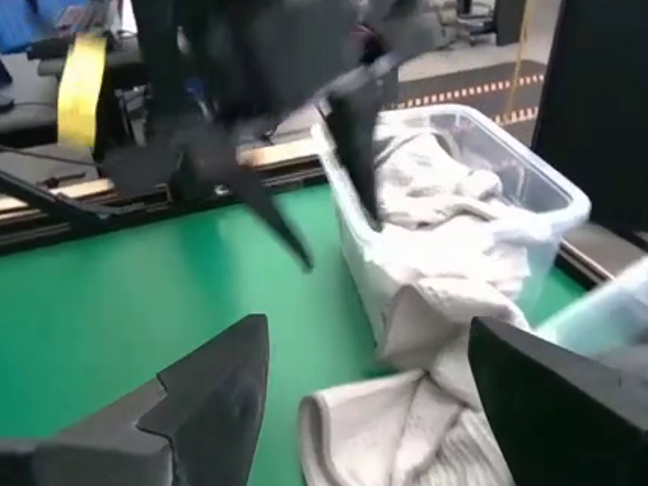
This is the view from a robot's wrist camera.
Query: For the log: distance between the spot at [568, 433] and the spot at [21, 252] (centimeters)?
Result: 76.7 cm
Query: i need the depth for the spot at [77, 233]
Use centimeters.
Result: 70.5 cm
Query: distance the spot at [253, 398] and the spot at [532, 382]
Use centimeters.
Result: 4.9 cm
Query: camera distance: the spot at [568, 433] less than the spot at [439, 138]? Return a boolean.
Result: true
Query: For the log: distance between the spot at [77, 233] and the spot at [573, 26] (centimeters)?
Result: 182.8 cm
